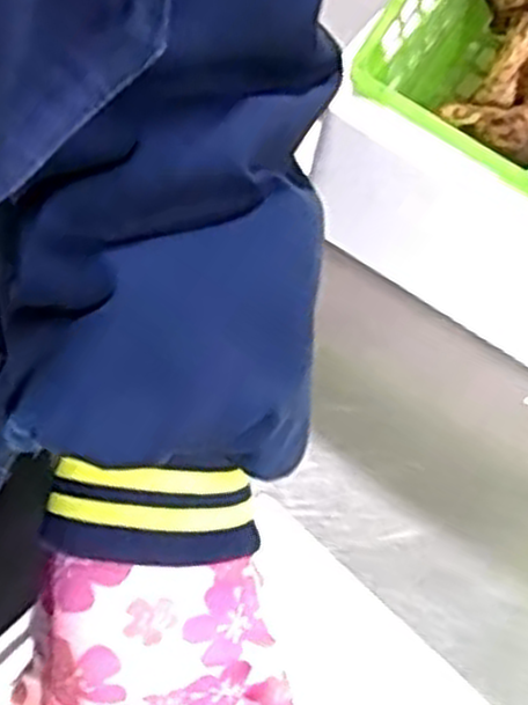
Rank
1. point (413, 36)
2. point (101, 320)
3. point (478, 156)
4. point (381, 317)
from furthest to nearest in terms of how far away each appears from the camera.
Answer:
point (381, 317) > point (413, 36) > point (478, 156) > point (101, 320)

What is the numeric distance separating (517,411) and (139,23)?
413mm

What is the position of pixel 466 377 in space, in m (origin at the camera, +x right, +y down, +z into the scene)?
(0.117, 0.015, 0.545)

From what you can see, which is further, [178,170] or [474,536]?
[474,536]

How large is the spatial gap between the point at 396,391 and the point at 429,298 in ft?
0.196

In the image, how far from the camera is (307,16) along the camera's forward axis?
307mm

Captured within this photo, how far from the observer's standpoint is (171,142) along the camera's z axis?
0.283m

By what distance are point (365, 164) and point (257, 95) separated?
0.638 ft

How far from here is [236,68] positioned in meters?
0.301

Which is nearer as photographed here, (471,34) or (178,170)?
(178,170)

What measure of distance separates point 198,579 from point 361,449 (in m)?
0.227

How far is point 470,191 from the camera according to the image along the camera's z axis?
462 millimetres

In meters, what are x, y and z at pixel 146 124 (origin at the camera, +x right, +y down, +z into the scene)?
(-0.036, -0.070, 0.283)

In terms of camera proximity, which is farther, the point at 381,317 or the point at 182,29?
the point at 381,317

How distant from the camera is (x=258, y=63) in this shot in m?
0.305

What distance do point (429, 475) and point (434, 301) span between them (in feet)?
0.337

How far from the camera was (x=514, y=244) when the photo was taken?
0.476 meters

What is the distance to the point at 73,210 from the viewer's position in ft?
0.954

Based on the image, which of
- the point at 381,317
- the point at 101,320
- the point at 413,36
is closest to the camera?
the point at 101,320

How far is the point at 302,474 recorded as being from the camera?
0.507 m

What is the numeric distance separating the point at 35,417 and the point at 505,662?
0.307 metres

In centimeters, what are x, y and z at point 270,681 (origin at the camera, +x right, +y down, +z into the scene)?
(0.2, 11.4, 32.0)

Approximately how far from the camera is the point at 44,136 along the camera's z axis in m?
0.176
